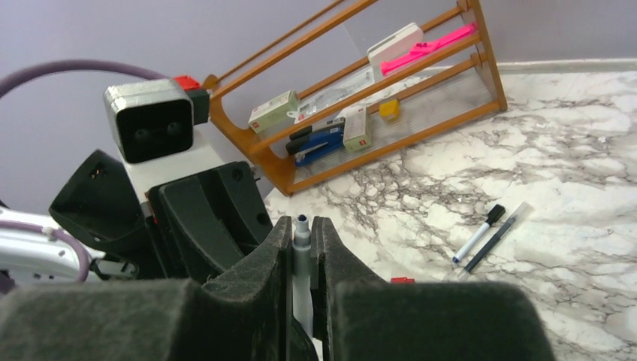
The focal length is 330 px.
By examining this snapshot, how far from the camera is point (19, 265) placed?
1.043ft

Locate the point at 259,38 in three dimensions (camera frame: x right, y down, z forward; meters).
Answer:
(-0.148, -0.346, 0.781)

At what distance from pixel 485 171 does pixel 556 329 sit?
0.249 meters

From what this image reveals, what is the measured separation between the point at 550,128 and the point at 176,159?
1.805 ft

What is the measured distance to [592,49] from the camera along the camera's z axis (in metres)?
0.549

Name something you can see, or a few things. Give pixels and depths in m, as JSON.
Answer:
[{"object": "wooden rack", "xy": [488, 60], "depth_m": 0.520}, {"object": "black-capped pen", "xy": [478, 235], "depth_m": 0.454}, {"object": "marble table", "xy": [571, 150], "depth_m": 0.465}]

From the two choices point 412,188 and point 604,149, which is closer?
point 604,149

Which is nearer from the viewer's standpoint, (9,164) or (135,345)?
(135,345)

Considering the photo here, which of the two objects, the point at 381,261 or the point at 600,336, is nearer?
the point at 600,336

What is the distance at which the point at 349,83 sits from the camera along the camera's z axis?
63.3cm

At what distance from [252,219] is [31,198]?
2.124 ft

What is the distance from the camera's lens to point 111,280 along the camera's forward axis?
27.9 centimetres

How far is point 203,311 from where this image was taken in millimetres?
33

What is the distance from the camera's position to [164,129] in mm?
193

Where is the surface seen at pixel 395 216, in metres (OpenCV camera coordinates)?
(0.129, 0.059, 0.564)

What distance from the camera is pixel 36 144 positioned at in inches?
23.13

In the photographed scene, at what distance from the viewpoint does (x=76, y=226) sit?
0.230 metres

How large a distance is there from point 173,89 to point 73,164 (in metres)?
0.591
